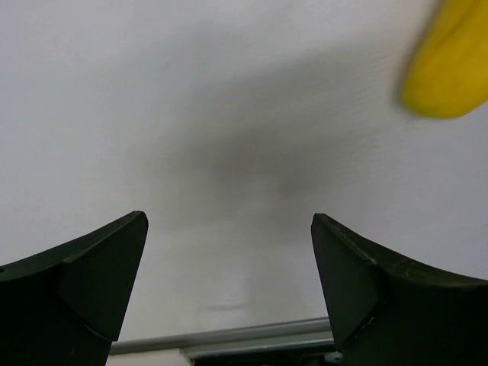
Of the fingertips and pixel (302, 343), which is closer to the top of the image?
the fingertips

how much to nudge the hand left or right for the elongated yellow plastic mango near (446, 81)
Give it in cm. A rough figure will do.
right 12 cm

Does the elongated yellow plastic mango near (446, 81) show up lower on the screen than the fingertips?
no

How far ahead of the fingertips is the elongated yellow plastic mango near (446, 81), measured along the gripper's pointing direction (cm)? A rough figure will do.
7 cm

